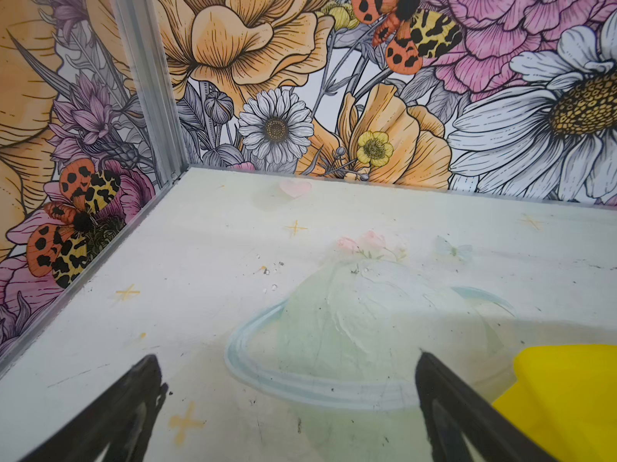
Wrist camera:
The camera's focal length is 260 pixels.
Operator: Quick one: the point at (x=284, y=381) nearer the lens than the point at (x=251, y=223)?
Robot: yes
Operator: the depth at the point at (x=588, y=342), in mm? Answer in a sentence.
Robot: The depth of the point at (x=588, y=342) is 255 mm.
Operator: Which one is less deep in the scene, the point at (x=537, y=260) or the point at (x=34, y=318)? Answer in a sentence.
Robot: Of the point at (x=537, y=260) and the point at (x=34, y=318), the lower depth value goes to the point at (x=34, y=318).
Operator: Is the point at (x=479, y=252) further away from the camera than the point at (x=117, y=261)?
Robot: yes
